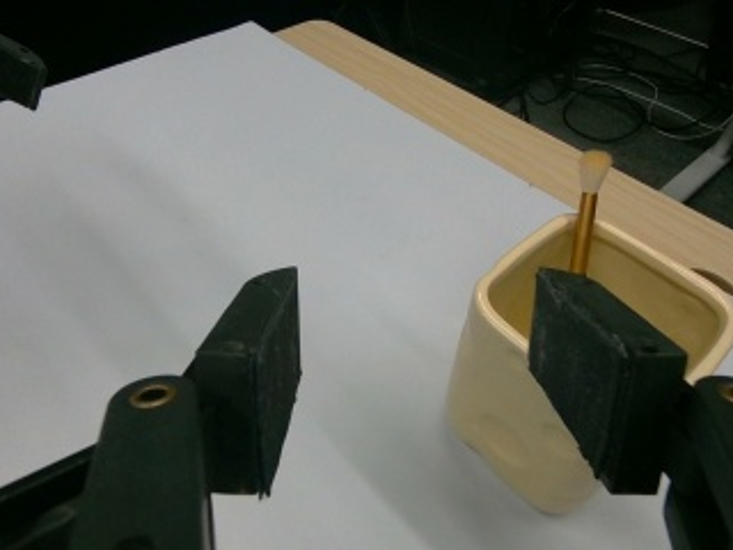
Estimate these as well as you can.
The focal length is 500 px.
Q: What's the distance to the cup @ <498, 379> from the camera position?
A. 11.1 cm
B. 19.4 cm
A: B. 19.4 cm
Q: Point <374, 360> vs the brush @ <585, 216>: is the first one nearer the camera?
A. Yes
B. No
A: B. No
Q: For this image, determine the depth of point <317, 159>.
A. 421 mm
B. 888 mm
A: A. 421 mm
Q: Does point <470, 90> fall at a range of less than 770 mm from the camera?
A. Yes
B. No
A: B. No
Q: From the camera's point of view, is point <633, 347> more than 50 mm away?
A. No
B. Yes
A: B. Yes
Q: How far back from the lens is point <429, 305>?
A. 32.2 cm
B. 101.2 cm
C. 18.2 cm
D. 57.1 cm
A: A. 32.2 cm
